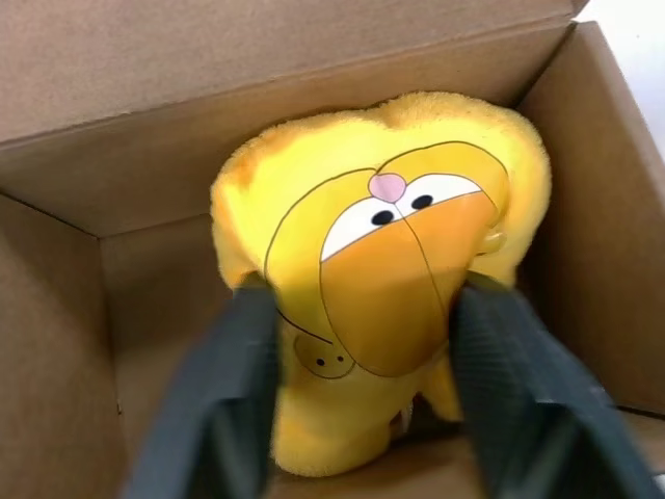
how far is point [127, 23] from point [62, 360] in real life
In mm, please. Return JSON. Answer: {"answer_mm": 91}
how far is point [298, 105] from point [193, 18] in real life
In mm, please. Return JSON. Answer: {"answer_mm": 28}
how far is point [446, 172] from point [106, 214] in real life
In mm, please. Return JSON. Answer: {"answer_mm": 108}
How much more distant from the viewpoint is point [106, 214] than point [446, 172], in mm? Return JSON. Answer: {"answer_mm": 43}
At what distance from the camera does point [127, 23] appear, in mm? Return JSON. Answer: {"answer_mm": 86}
